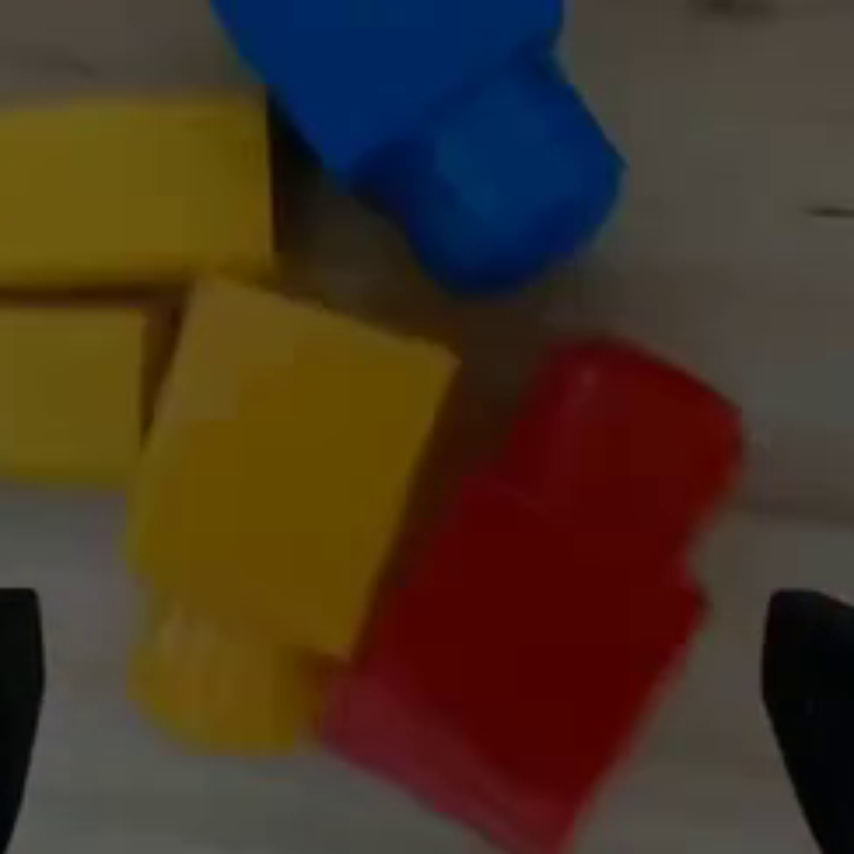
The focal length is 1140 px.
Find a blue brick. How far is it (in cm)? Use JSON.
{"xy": [379, 33], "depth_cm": 12.6}
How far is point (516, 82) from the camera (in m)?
0.127
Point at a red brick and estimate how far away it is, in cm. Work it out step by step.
Position in the image: (537, 593)
Edges: (427, 802), (683, 372)
Size in pixels = √((683 − 427)² + (802 − 372)²) = 500 px
Physical size ≈ 5.8 cm
Depth = focal length × physical size ÷ size in pixels = 1140 × 5.8 ÷ 500 = 13.2 cm
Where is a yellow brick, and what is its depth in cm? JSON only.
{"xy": [278, 488], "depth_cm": 13.3}
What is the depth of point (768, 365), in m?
0.151
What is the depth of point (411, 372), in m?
0.130
